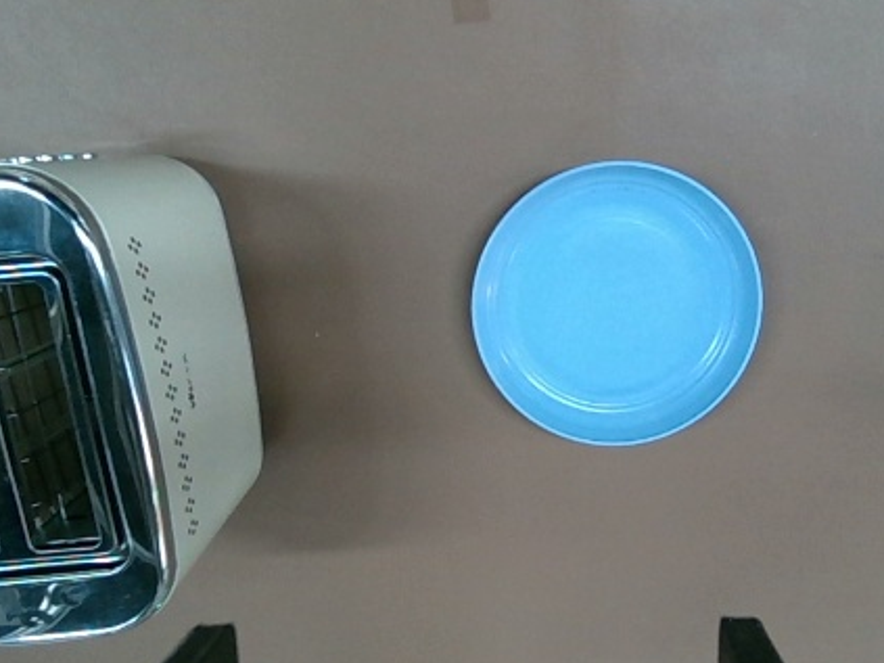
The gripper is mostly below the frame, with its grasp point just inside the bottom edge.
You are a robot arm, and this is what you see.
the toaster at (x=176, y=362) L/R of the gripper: left
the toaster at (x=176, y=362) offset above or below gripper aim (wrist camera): 20 millimeters up
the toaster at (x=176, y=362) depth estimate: 441 millimeters
